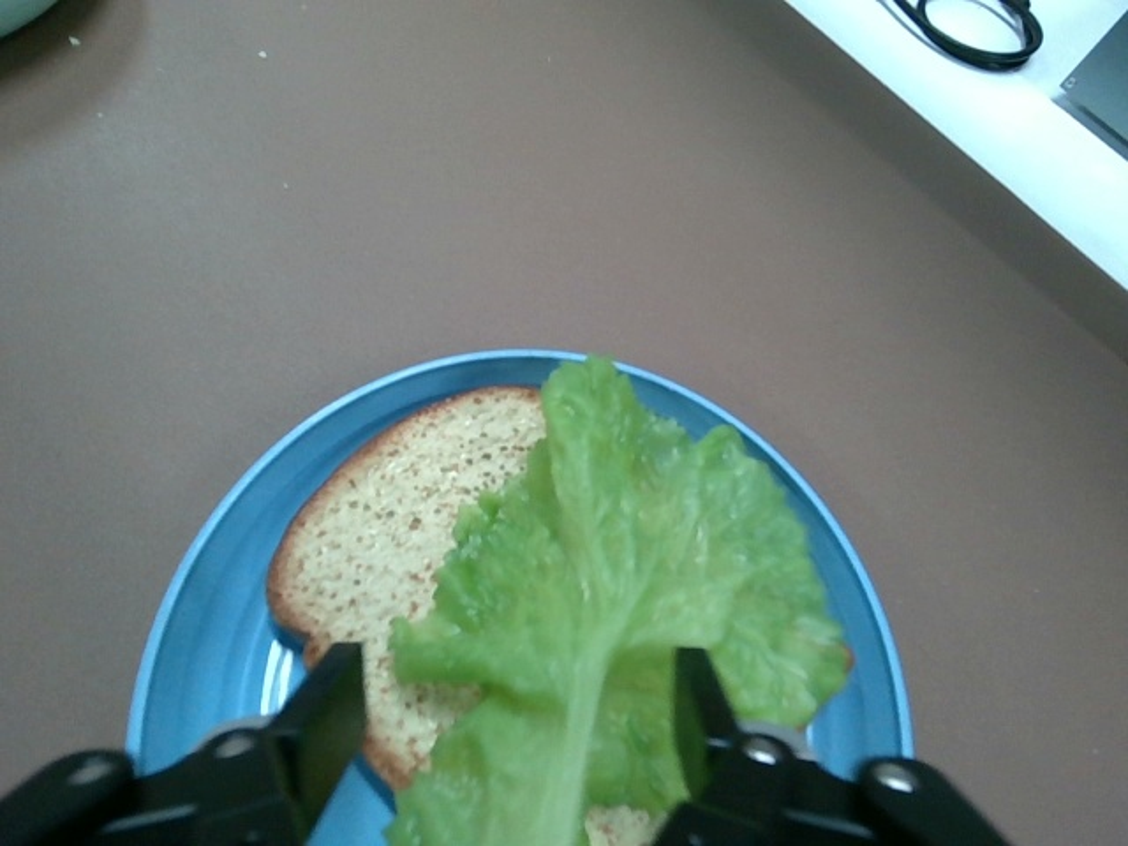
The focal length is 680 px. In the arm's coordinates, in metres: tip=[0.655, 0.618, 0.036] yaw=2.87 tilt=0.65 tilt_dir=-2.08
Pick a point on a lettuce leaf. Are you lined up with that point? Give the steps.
Lettuce leaf: pixel (640, 541)
Going straight down, the gripper lands at: (523, 674)
Error right in the picture ≈ 0.029 m
Error up in the picture ≈ 0.032 m
Picture right, in the arm's axes = (cos(yaw), sin(yaw)) = (cos(2.87), sin(2.87)) = (-0.963, 0.268)
Picture up, in the arm's axes = (-sin(yaw), cos(yaw)) = (-0.268, -0.963)
Move = error right * picture right + error up * picture up = 0.029 * (-0.963, 0.268) + 0.032 * (-0.268, -0.963) = (-0.037, -0.023) m
Target = tip + move = (0.655, 0.618) + (-0.037, -0.023) = (0.618, 0.595) m
Length of the move = sqrt((-0.037)^2 + (-0.023)^2) = 0.044 m
Lined up (within 0.02 m)? 0.044 >= 0.02, so no
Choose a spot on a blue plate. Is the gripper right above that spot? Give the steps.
Blue plate: pixel (217, 665)
Going straight down, the gripper lands at: (523, 674)
Error right in the picture ≈ -0.076 m
Error up in the picture ≈ 0.004 m
Picture right, in the arm's axes = (cos(yaw), sin(yaw)) = (cos(2.87), sin(2.87)) = (-0.963, 0.268)
Picture up, in the arm's axes = (-sin(yaw), cos(yaw)) = (-0.268, -0.963)
Move = error right * picture right + error up * picture up = -0.076 * (-0.963, 0.268) + 0.004 * (-0.268, -0.963) = (0.072, -0.024) m
Target = tip + move = (0.655, 0.618) + (0.072, -0.024) = (0.727, 0.594) m
Length of the move = sqrt(0.072^2 + (-0.024)^2) = 0.076 m
Lined up (within 0.02 m)? 0.076 >= 0.02, so no
